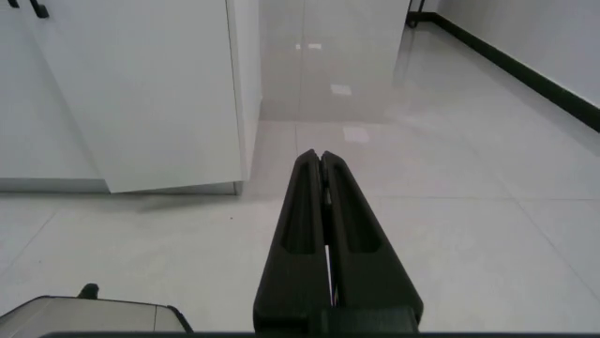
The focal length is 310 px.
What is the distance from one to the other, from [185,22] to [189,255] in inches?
23.94

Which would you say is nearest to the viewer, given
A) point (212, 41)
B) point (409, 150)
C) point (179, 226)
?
point (212, 41)

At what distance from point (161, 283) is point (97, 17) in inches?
25.68

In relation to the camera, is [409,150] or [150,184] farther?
[409,150]

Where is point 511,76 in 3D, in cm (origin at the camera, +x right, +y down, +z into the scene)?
(133.2, -58.8, 187.0)

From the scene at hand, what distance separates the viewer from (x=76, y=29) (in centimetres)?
66.8

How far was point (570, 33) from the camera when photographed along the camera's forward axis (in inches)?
59.55

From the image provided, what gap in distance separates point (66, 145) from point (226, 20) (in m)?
0.615

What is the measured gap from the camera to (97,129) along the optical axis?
0.827 m

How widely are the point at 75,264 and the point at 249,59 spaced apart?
765 mm

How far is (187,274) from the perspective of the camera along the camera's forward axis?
819 millimetres

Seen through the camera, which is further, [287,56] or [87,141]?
[287,56]

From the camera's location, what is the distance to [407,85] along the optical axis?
1.753 m

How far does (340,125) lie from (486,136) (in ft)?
2.151

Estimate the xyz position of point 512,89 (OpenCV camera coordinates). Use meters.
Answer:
(1.231, -0.465, 1.721)

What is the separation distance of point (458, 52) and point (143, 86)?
2230mm

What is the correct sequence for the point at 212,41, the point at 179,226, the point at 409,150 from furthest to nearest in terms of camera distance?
the point at 409,150 → the point at 179,226 → the point at 212,41

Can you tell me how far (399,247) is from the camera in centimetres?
89.6

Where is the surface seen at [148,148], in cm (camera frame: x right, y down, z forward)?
(-42.7, -6.2, 86.5)

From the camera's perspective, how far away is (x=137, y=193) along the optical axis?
3.443 feet

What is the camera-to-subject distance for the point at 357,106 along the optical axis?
4.849 ft

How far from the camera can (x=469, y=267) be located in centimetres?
84.9

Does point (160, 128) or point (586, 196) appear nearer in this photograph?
point (160, 128)
